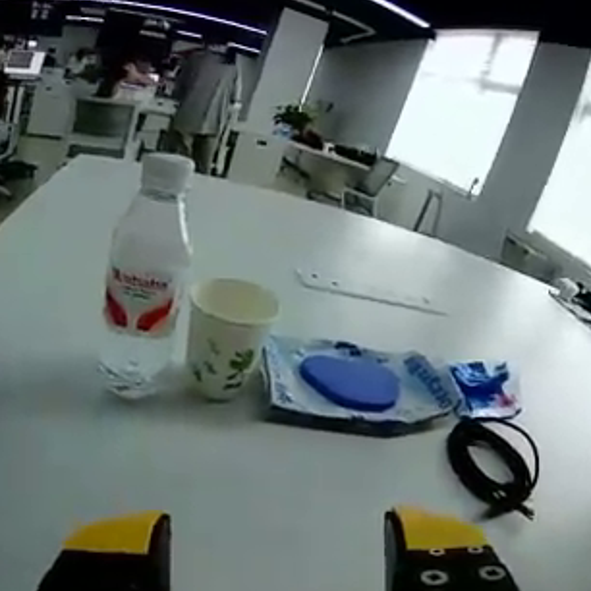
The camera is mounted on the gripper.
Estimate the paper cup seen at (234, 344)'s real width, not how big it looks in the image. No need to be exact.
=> 5 cm.
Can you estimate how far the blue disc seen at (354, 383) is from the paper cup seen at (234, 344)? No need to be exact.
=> 15 cm.
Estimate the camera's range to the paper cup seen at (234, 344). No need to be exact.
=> 29 cm.
